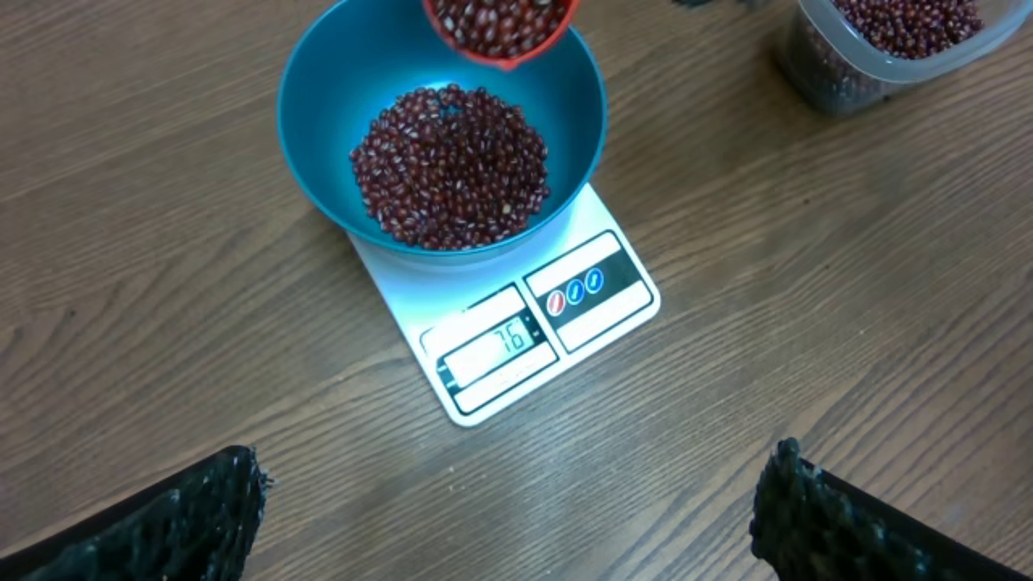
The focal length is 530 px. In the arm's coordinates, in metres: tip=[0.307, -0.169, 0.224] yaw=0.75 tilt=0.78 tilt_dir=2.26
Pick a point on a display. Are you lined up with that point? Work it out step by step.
Display: pixel (507, 339)
Spot straight below the gripper: (490, 468)
Offset right in the image ≈ 0.008 m
Offset up in the image ≈ 0.075 m
Image right, in the arm's axes = (cos(yaw), sin(yaw)) = (cos(0.75), sin(0.75)) = (0.732, 0.682)
Image up, in the arm's axes = (-sin(yaw), cos(yaw)) = (-0.682, 0.732)
Move = offset right × image right + offset up × image up = 0.008 × (0.732, 0.682) + 0.075 × (-0.682, 0.732) = (-0.045, 0.060) m
Goal = tip + move = (0.307, -0.169) + (-0.045, 0.060) = (0.262, -0.109) m
Length of the move = √((-0.045)² + 0.060²) = 0.075 m
Lined up (within 0.02 m)? 0.075 ≥ 0.02, so no
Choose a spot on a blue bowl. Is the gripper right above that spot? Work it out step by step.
Blue bowl: pixel (372, 55)
Spot straight below the gripper: (490, 468)
Offset right in the image ≈ -0.079 m
Offset up in the image ≈ 0.232 m
Image right, in the arm's axes = (cos(yaw), sin(yaw)) = (cos(0.75), sin(0.75)) = (0.732, 0.682)
Image up, in the arm's axes = (-sin(yaw), cos(yaw)) = (-0.682, 0.732)
Move = offset right × image right + offset up × image up = -0.079 × (0.732, 0.682) + 0.232 × (-0.682, 0.732) = (-0.216, 0.116) m
Goal = tip + move = (0.307, -0.169) + (-0.216, 0.116) = (0.091, -0.053) m
Length of the move = √((-0.216)² + 0.116²) = 0.245 m
Lined up (within 0.02 m)? 0.245 ≥ 0.02, so no
